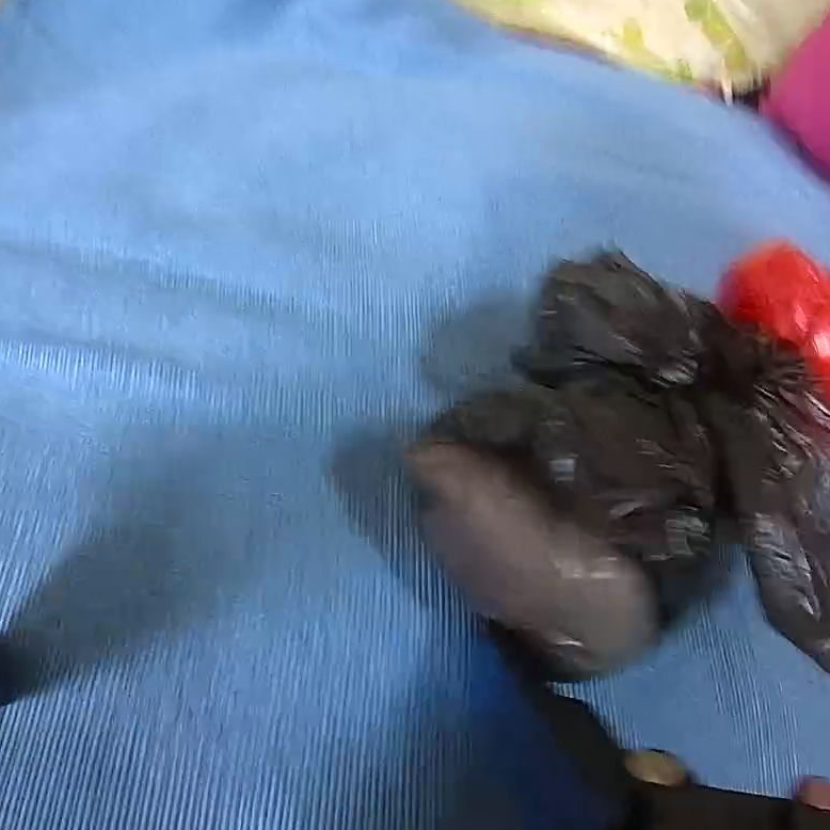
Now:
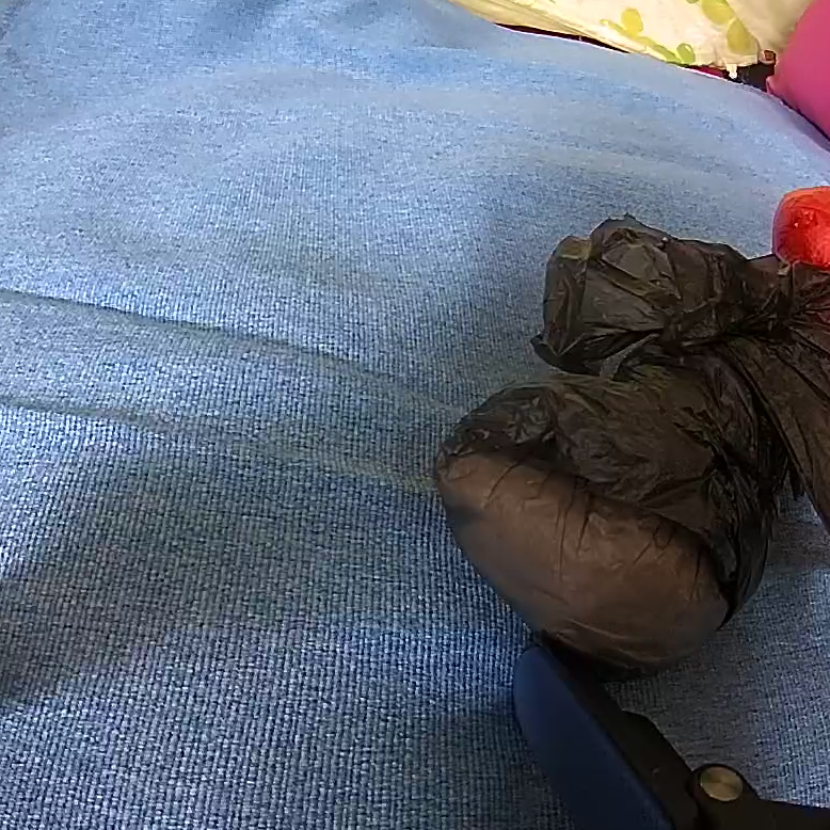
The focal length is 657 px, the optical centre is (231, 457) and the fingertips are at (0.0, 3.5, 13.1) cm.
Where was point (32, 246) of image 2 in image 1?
[70, 206]
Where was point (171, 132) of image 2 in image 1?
[195, 110]
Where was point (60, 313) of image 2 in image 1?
[101, 269]
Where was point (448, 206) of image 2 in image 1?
[449, 199]
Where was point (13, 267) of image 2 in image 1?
[52, 223]
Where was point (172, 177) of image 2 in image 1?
[198, 152]
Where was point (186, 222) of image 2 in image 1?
[213, 195]
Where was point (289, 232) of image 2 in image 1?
[306, 213]
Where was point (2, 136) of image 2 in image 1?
[32, 101]
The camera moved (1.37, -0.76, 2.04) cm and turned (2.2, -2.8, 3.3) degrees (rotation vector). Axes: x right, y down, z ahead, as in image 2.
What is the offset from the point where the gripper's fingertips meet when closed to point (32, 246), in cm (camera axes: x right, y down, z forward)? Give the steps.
Match in image 1: (70, 206)
Lens distortion: significant, but it mostly cancels in the depth
With the camera's turn undone = (70, 206) rotated by (-2.2, 2.8, -3.3) degrees = (93, 246)
Disparity in x = 93 - 32 = 61 px
Pixels from centre = 93 - 231 = -138 px
Depth = (focal length * move right - pixels from centre * move ahead) / disparity = (657 * 1.37 - (-138) * 2.04) / 61 = (900.09 - (-281.52)) / 61 = 1181.61 / 61 = 19.4 cm
Right of the camera ≈ -6.3 cm
Down from the camera ≈ -6.6 cm
From the fingertips = (right, down, depth) - fingertips = (-6.3, -6.6, 19.4) - (0.0, 3.5, 13.1) = (-6.3, -10.1, 6.3) cm
If I closed now, would that point be between the fingertips? no
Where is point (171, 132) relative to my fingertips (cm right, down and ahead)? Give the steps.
Match in image 1: (195, 110)
Lens distortion: significant, but it mostly cancels in the depth
With the camera's turn undone = (195, 110) rotated by (-2.2, 2.8, -3.3) degrees = (209, 144)
Disparity in x = 209 - 171 = 38 px
Pixels from centre = 209 - 231 = -22 px
Depth = (focal length * move right - pixels from centre * move ahead) / disparity = (657 * 1.37 - (-22) * 2.04) / 38 = (900.09 - (-44.88)) / 38 = 944.97 / 38 = 24.9 cm
Right of the camera ≈ -2.5 cm
Down from the camera ≈ -13.5 cm
From the fingertips = (right, down, depth) - fingertips = (-2.5, -13.5, 24.9) - (0.0, 3.5, 13.1) = (-2.5, -17.0, 11.8) cm
If I closed now, would that point be between the fingertips? no
